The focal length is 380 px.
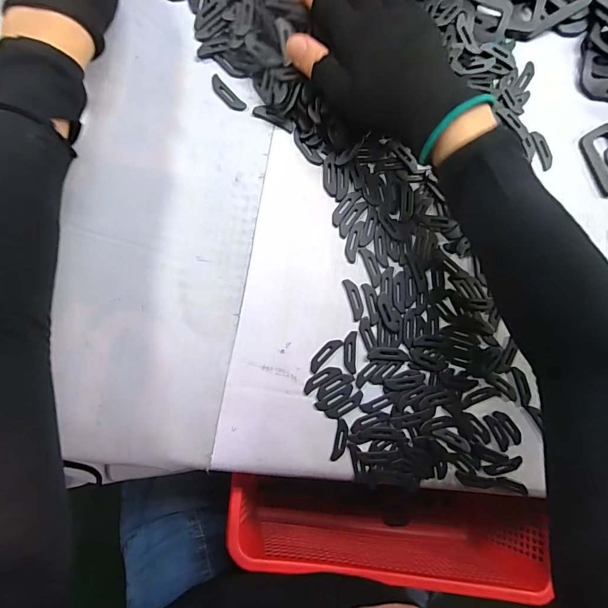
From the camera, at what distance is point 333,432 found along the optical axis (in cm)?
31.9

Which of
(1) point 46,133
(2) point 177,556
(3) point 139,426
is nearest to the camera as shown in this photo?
(1) point 46,133

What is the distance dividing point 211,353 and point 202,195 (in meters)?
0.130

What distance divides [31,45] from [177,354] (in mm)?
219

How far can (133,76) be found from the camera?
311 millimetres

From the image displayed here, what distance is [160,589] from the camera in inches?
15.50

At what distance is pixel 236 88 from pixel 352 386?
26.5 centimetres

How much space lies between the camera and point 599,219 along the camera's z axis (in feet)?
1.212

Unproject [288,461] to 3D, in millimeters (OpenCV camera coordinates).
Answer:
(-13, 132, 315)

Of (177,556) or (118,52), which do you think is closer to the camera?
(118,52)

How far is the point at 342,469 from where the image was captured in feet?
1.049

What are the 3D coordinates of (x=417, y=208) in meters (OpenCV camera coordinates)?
(0.096, -0.080, 0.339)

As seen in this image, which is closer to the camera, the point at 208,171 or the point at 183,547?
the point at 208,171

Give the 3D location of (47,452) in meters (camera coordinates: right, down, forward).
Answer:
(-0.149, 0.086, 0.208)

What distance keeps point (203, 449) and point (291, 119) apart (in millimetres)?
281

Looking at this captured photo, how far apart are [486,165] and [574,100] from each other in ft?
0.658

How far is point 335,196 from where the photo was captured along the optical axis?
33.0 cm

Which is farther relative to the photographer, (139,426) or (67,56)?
(139,426)

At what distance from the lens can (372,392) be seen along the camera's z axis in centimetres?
32.7

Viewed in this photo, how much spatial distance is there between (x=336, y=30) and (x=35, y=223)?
251 millimetres

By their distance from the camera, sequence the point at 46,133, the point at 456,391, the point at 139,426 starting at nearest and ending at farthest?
1. the point at 46,133
2. the point at 139,426
3. the point at 456,391

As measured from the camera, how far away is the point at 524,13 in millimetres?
363

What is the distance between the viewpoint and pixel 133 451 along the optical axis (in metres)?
0.288
